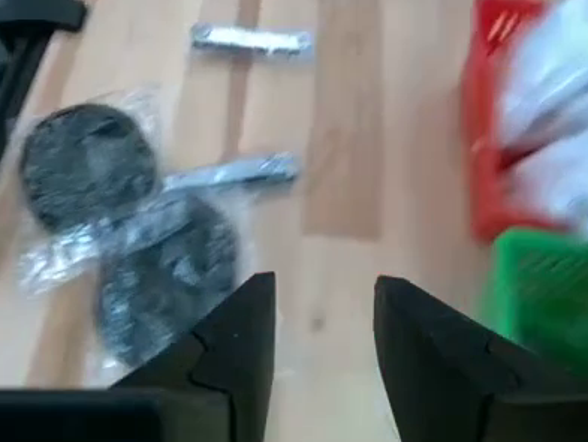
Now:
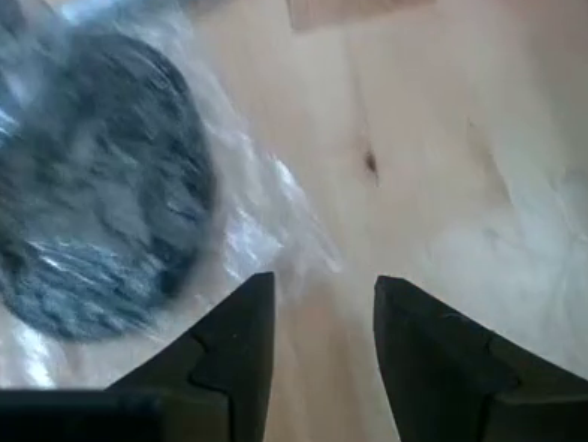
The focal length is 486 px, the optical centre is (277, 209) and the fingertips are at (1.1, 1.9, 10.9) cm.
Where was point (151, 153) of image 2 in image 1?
[207, 281]
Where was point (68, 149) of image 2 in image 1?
[160, 261]
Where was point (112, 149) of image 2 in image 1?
[185, 269]
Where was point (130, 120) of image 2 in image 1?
[201, 258]
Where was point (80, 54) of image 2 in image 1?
[181, 205]
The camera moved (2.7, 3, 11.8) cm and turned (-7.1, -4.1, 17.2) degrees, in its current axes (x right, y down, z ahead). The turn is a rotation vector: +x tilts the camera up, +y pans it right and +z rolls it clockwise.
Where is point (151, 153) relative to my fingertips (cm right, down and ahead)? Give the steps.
Match in image 1: (207, 281)
Lens distortion: small
Corrected for the turn = (207, 281) rotated by (7.1, 4.1, -17.2) degrees = (257, 233)
Shift in x = 257 - 151 = 106 px
Pixels from centre = 257 - 277 = -20 px
Depth = (focal length · move right - pixels from centre · move ahead) / shift = (486 · 2.7 - (-20) · 11.8) / 106 = (1312.2 - (-236)) / 106 = 1548.2 / 106 = 14.6 cm
Right of the camera = (x - centre x) · depth / focal length = (151 - 277) · 14.6 / 486 = -3.8 cm
Down from the camera = (y - centre y) · depth / focal length = (153 - 209) · 14.6 / 486 = -1.7 cm
Offset = (right, down, depth) - fingertips = (-3.8, -1.7, 14.6) - (1.1, 1.9, 10.9) = (-4.9, -3.6, 3.7) cm
Between the fingers? no
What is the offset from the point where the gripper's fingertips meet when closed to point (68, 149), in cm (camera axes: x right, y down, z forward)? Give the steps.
Match in image 1: (160, 261)
Lens distortion: small
Corrected for the turn = (160, 261) rotated by (7.1, 4.1, -17.2) degrees = (208, 228)
Shift in x = 208 - 68 = 140 px
Pixels from centre = 208 - 277 = -69 px
Depth = (focal length · move right - pixels from centre · move ahead) / shift = (486 · 2.7 - (-69) · 11.8) / 140 = (1312.2 - (-814.2)) / 140 = 2126.4 / 140 = 15.2 cm
Right of the camera = (x - centre x) · depth / focal length = (68 - 277) · 15.2 / 486 = -6.5 cm
Down from the camera = (y - centre y) · depth / focal length = (149 - 209) · 15.2 / 486 = -1.9 cm
Offset = (right, down, depth) - fingertips = (-6.5, -1.9, 15.2) - (1.1, 1.9, 10.9) = (-7.6, -3.8, 4.3) cm
Between the fingers? no
